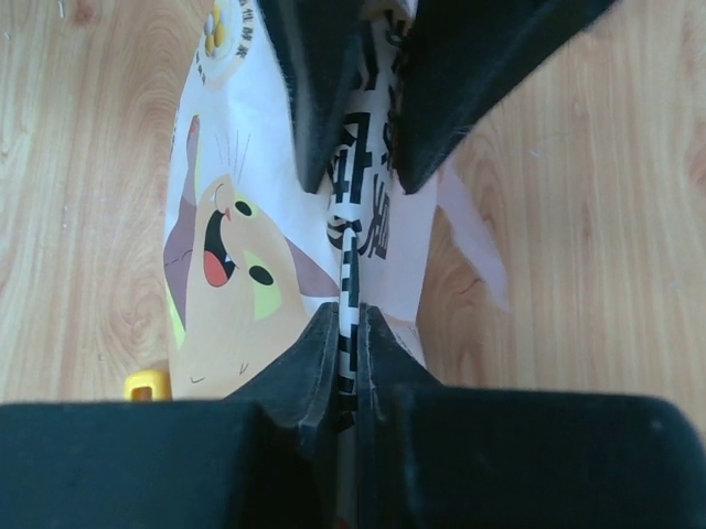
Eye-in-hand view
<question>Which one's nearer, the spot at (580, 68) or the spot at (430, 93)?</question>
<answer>spot at (430, 93)</answer>
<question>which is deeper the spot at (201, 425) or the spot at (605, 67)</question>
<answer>spot at (605, 67)</answer>
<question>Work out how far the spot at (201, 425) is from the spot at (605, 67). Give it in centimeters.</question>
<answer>38.6</answer>
